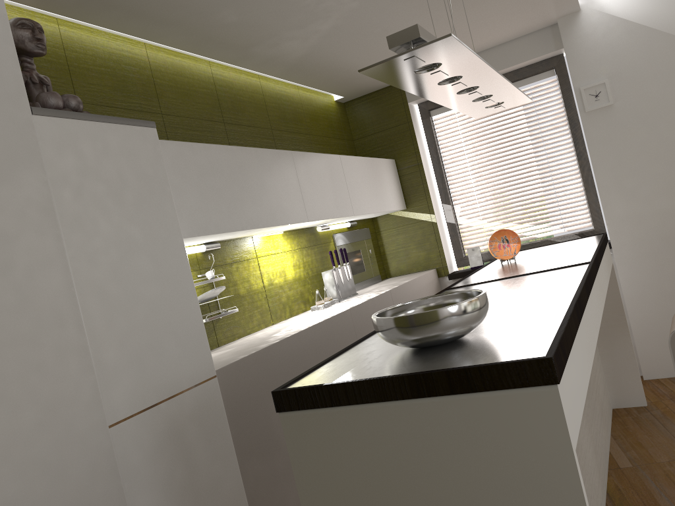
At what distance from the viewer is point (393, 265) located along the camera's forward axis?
5077 millimetres

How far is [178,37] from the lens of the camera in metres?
2.96

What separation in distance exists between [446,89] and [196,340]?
4.80ft

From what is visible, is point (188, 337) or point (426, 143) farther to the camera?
point (426, 143)

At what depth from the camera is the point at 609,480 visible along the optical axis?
2.90 metres

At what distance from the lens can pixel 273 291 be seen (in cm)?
357

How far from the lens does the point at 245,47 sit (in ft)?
10.9

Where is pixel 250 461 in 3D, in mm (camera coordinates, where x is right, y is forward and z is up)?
(-349, 2353, -840)

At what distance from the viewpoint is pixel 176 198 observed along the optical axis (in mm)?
2491

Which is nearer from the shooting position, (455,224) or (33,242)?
(33,242)

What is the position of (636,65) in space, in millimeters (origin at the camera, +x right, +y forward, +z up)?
(2047, 4003, 1284)

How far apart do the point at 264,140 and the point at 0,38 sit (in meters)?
2.15

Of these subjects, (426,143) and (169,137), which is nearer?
(169,137)

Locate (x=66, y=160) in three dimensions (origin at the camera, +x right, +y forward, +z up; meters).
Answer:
(-0.87, 1.88, 0.30)

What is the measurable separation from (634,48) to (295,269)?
2757 mm

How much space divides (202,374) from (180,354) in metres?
0.13

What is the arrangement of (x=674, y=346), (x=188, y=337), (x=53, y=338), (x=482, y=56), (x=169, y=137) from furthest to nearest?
(x=482, y=56) → (x=169, y=137) → (x=674, y=346) → (x=188, y=337) → (x=53, y=338)

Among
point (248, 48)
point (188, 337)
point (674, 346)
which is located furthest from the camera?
point (248, 48)

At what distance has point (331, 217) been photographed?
3.71 metres

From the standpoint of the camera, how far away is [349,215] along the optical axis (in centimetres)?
395

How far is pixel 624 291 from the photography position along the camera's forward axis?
13.8ft

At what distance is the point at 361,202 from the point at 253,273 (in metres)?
1.11

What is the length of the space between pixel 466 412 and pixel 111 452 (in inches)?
45.7
